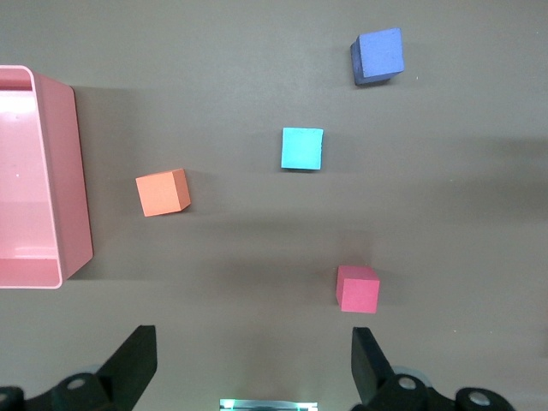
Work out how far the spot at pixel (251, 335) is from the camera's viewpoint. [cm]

It's roughly 62.4 cm from the lens.

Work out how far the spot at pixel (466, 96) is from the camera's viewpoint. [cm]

It's roughly 53.1 cm from the lens.

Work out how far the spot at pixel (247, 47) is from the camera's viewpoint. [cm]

It's roughly 52.1 cm from the lens.

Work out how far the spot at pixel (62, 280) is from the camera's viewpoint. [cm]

It's roughly 49.9 cm from the lens.

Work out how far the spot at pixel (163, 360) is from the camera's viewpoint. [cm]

It's roughly 63.8 cm from the lens.

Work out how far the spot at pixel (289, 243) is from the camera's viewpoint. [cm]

It's roughly 58.6 cm from the lens.

